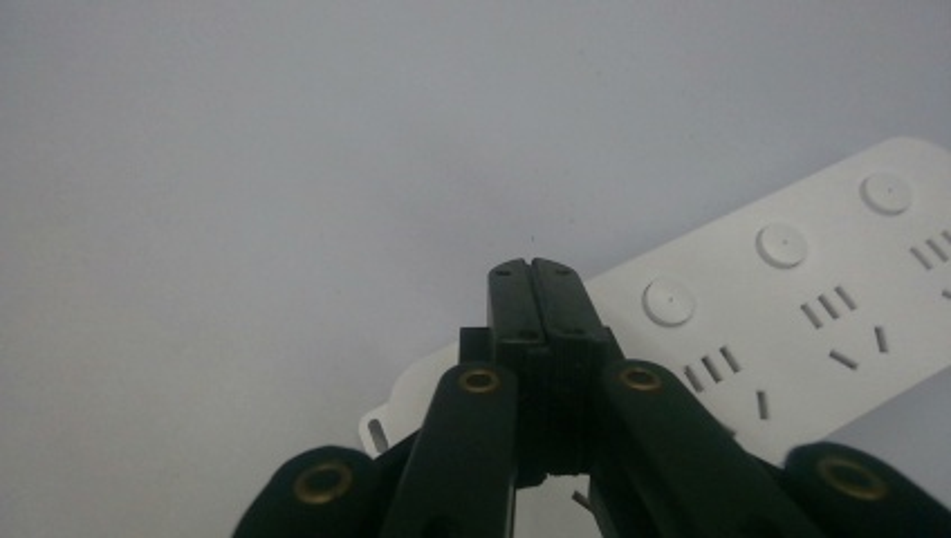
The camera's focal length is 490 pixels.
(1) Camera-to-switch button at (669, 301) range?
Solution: 14.3 cm
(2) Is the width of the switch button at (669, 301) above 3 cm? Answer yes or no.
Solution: no
